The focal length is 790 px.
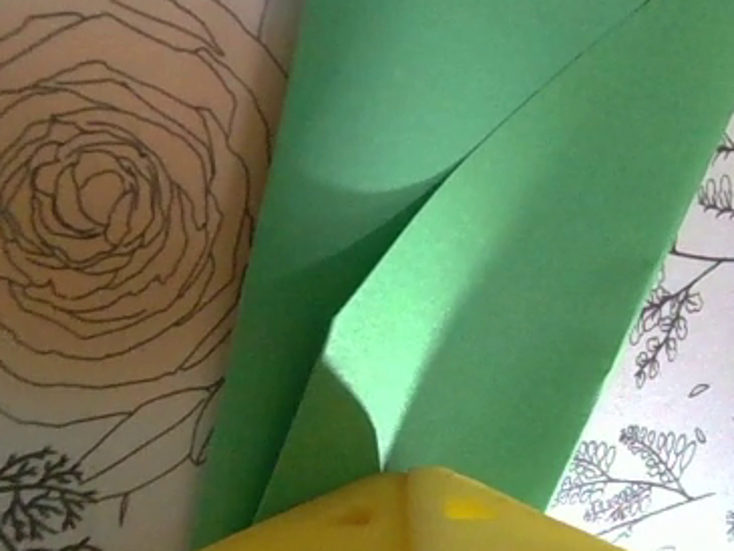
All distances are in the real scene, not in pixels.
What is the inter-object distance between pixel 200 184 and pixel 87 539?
36mm

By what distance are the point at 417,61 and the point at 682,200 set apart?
51 millimetres

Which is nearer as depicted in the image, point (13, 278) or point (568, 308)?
point (13, 278)

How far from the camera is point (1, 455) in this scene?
0.239 ft

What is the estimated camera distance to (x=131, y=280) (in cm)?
7.6

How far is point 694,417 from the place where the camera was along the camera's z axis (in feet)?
0.416

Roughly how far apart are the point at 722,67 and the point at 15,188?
0.097 metres

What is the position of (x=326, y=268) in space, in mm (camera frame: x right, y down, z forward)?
(-4, -1, 83)

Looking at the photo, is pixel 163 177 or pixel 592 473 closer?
pixel 163 177

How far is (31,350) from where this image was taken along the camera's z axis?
0.073 metres

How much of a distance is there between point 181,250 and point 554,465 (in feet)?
0.198

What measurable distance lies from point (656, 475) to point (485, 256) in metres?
0.055

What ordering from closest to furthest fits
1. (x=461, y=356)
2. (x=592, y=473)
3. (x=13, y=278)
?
(x=13, y=278) → (x=461, y=356) → (x=592, y=473)

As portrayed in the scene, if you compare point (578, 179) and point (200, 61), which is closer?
point (200, 61)

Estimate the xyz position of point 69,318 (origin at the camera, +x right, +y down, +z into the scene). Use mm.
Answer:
(-28, 4, 74)

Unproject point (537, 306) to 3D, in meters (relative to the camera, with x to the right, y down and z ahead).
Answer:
(0.022, 0.004, 0.100)

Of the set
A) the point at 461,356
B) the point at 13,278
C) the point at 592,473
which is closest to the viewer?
the point at 13,278

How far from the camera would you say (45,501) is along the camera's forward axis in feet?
0.248

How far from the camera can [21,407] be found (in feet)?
0.240

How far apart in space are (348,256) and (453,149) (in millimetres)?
18

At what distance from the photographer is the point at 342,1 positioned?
8.0 cm

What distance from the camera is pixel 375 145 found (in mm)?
84

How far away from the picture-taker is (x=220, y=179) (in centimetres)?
7.9
